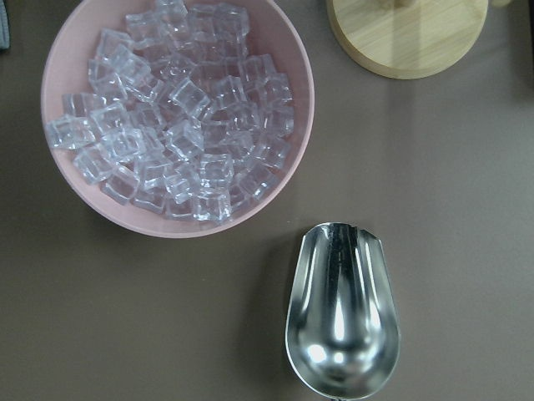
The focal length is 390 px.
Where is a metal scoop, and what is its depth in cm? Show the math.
Pixel: (342, 326)
Edge pixels: (289, 311), (395, 311)
Size in the image = 395 - 289 = 106 px
Actual size ≈ 9.6 cm
Depth = focal length × actual size / size in the image = 390 × 9.6 / 106 = 35.3 cm
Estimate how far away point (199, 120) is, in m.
0.323
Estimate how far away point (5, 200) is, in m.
0.383
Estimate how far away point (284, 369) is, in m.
0.370
